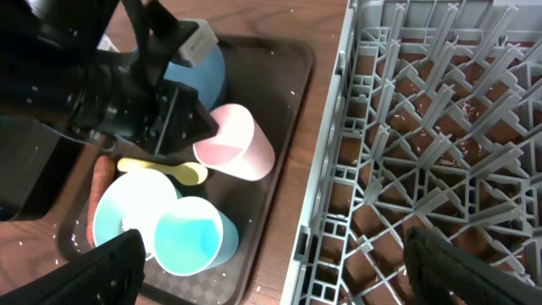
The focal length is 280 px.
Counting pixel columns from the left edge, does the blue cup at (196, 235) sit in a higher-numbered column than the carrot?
Yes.
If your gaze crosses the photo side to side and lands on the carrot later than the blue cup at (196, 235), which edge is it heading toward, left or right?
Left.
